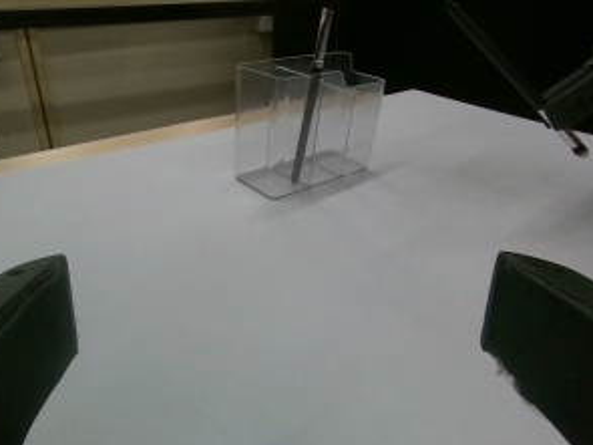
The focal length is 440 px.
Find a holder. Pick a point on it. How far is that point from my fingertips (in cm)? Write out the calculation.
Where the fingertips would meet: at (273, 271), depth ≈ 11.4 cm
Holder: at (328, 121), depth ≈ 36.3 cm
Ahead = object depth - fingertip depth = 36.3 - 11.4 = 24.9 cm
Right of the fingertips ≈ 6.7 cm
Down from the fingertips ≈ -10.8 cm
Straight-line distance = √(ahead² + right² + down²) = √(24.9² + 6.7² + (-10.8)²) = 28.0 cm
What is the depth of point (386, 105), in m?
0.619
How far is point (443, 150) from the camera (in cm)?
48.0
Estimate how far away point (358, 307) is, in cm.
26.0
